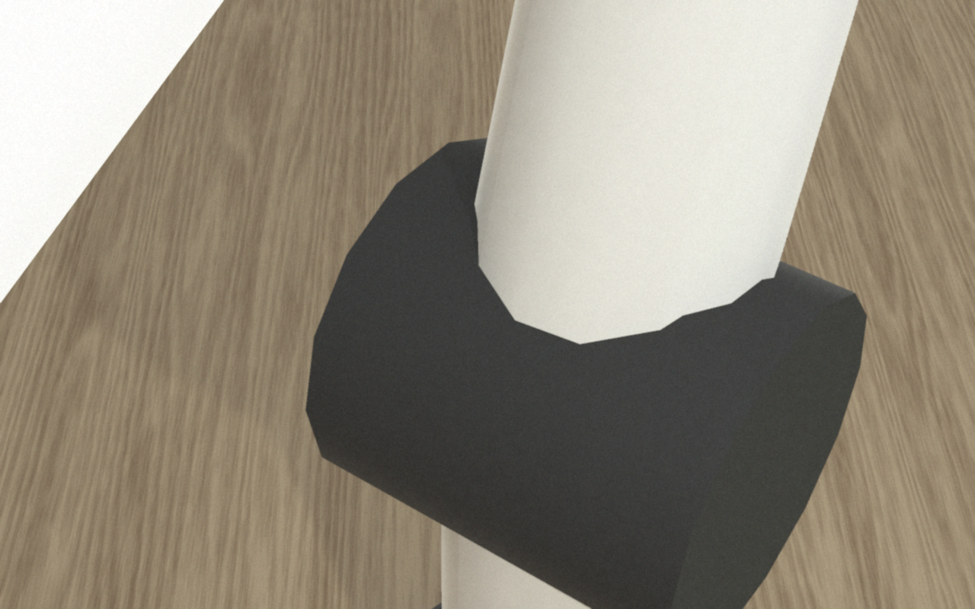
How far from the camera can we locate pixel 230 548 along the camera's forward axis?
2.156 feet

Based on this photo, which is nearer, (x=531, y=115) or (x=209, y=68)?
(x=531, y=115)

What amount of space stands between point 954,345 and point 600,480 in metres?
0.416

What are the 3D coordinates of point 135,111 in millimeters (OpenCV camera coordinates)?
(-36, -20, 162)

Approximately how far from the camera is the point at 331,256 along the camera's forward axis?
2.615 feet

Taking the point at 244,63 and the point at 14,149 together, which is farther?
the point at 244,63

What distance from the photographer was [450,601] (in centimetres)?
49.1

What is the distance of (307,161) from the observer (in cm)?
85.5

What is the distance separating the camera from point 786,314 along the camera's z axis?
1.290 ft

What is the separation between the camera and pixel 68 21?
0.470 feet

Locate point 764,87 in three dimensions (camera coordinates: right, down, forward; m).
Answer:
(0.063, -0.050, 0.366)

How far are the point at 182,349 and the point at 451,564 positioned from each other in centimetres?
30.3

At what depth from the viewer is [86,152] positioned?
15.7cm

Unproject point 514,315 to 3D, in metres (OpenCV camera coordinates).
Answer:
(0.007, 0.003, 0.402)

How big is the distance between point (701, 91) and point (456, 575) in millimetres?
178

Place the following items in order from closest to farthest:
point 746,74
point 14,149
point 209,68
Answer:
point 14,149 < point 746,74 < point 209,68

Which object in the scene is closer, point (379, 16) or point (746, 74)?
point (746, 74)

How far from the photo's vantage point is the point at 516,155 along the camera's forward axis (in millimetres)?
393

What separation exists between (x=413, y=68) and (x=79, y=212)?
0.706 ft

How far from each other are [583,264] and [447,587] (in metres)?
0.146

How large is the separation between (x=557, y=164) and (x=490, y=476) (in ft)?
0.272

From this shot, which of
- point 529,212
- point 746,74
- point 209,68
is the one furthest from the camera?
point 209,68

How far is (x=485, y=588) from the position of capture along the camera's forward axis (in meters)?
0.460
